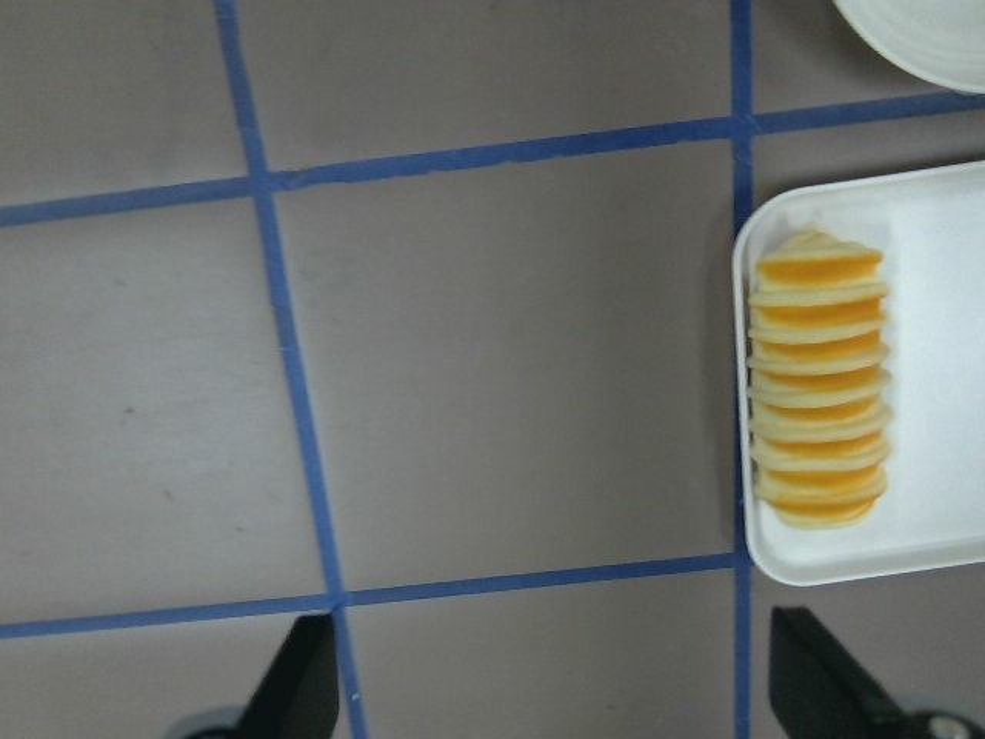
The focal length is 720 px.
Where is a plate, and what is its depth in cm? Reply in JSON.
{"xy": [921, 216], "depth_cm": 35.7}
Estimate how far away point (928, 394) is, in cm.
38.4
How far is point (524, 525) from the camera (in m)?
0.408
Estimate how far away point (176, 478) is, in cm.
40.0
